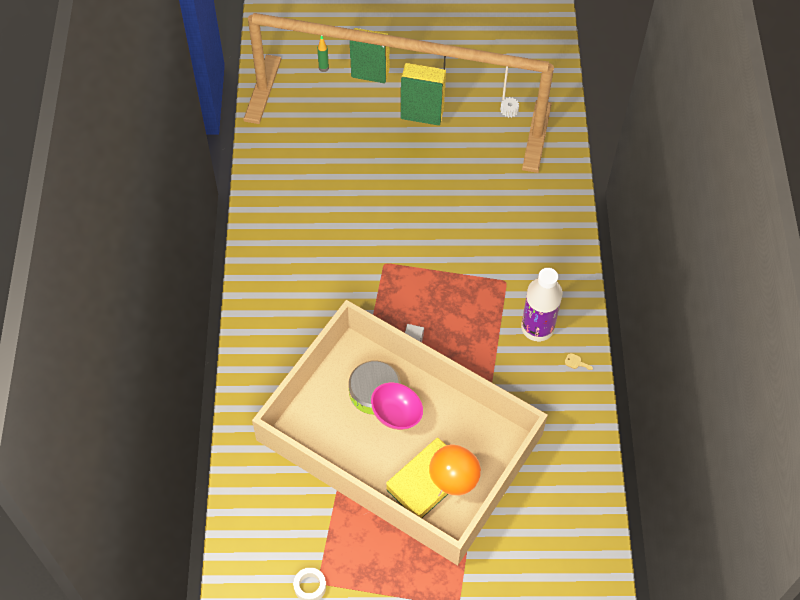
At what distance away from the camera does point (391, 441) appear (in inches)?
80.11

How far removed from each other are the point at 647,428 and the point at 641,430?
0.222 feet

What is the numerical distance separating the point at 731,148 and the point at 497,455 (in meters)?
0.65

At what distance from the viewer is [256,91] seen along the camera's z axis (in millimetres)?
2385

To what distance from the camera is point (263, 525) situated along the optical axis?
1967 millimetres

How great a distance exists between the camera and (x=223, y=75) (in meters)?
3.53

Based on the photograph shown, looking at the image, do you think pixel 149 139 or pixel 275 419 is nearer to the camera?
pixel 275 419

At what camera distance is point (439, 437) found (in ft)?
6.69

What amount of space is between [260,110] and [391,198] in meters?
0.31

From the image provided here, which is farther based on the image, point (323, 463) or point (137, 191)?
point (137, 191)

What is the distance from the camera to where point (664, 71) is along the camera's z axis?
2633 millimetres

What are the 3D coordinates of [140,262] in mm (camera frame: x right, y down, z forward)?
(-467, -67, 2284)

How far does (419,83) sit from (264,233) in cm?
37.9

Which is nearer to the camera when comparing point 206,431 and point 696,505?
point 696,505

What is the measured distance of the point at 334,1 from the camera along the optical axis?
2.52m

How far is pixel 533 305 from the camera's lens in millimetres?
2044

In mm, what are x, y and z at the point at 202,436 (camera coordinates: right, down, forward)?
(-465, 321, 2989)
